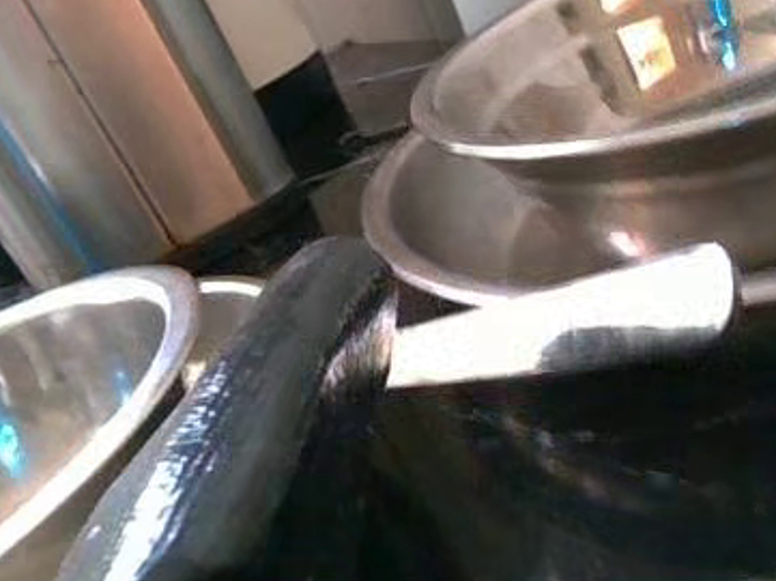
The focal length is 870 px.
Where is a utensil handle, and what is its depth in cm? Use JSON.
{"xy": [648, 310], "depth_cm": 12.0}
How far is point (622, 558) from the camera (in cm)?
14.5
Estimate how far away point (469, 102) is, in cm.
22.3
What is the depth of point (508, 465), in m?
0.174
